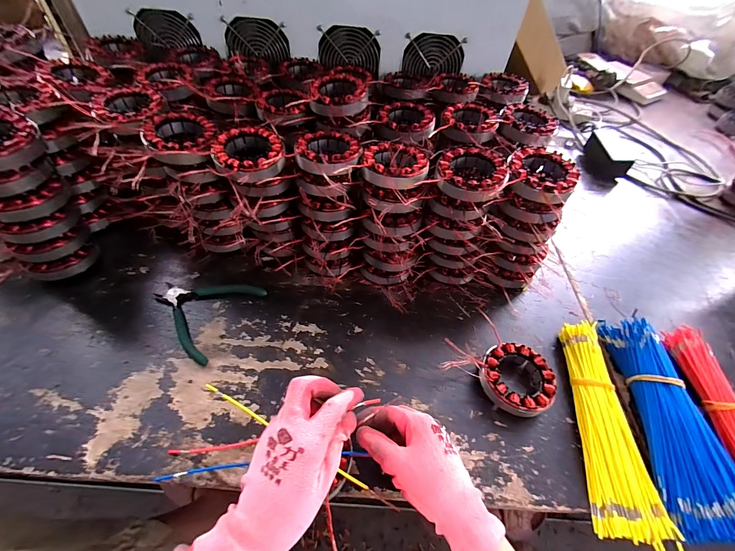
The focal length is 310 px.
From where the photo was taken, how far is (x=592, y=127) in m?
0.82

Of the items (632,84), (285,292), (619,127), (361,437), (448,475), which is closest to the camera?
(448,475)

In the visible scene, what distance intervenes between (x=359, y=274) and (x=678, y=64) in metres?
1.45

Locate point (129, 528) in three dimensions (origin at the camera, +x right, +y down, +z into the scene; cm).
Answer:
(-31.9, 33.9, 41.9)

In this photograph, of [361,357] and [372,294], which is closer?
[361,357]

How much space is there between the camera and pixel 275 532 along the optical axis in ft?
0.77

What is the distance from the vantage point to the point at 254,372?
0.40 m

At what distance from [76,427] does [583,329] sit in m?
0.63

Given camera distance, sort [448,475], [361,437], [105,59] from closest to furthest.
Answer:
[448,475] < [361,437] < [105,59]

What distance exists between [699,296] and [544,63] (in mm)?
689

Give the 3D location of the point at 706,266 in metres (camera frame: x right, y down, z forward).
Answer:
(0.637, -0.017, 0.588)

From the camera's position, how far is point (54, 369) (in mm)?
375

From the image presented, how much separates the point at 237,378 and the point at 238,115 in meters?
0.39

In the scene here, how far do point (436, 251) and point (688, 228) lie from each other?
0.60 metres

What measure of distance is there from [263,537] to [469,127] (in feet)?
1.74

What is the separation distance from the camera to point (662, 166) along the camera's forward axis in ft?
2.57

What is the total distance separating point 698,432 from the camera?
353 millimetres

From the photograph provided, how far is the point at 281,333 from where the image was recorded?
17.17 inches

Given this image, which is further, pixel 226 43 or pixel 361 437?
pixel 226 43

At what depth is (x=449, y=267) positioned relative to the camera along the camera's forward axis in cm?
48.0

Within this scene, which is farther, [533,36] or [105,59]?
[533,36]

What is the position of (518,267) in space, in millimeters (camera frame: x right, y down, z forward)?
(226, -13, 467)

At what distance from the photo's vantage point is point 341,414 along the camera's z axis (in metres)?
0.28
